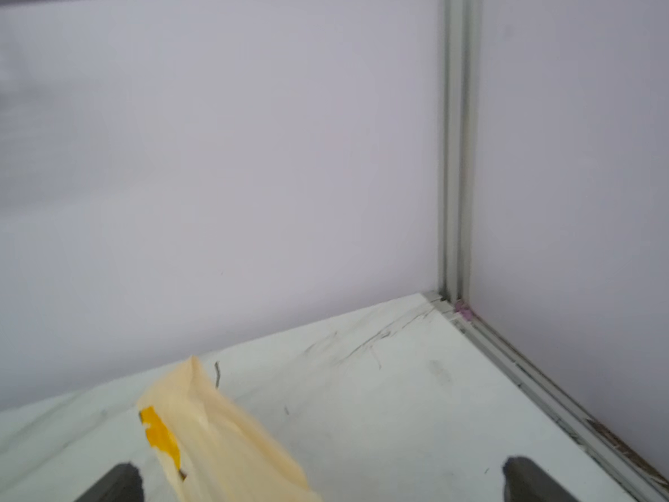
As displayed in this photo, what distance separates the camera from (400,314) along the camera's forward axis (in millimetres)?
479

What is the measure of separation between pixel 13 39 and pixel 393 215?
0.41 meters

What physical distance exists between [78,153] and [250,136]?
0.17 metres

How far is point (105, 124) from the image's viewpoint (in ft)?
1.18

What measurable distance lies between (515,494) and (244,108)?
0.39 meters

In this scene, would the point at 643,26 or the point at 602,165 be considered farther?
the point at 602,165

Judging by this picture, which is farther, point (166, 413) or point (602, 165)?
point (602, 165)

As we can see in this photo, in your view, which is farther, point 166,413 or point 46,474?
point 46,474

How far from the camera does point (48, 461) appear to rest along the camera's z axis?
0.33m

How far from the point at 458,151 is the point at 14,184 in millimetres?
466

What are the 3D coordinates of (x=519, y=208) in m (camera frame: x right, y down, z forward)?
(0.191, -0.041, 0.406)

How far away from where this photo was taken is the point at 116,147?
369mm

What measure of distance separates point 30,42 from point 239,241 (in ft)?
0.82

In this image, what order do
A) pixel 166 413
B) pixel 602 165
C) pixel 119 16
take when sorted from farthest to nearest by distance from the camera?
1. pixel 119 16
2. pixel 602 165
3. pixel 166 413

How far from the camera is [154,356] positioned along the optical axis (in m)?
0.45

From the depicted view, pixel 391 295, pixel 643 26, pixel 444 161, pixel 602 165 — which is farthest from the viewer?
pixel 391 295

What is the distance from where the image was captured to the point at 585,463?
11.40 inches

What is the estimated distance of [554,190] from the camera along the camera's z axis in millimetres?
360

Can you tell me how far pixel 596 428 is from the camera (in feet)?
1.18

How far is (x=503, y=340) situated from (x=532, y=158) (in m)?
0.21

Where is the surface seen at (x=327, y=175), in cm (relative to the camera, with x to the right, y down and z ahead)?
(-1.0, -8.2, 44.7)

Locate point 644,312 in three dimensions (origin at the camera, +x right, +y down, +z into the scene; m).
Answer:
(0.239, 0.045, 0.304)

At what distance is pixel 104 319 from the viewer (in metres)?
0.42
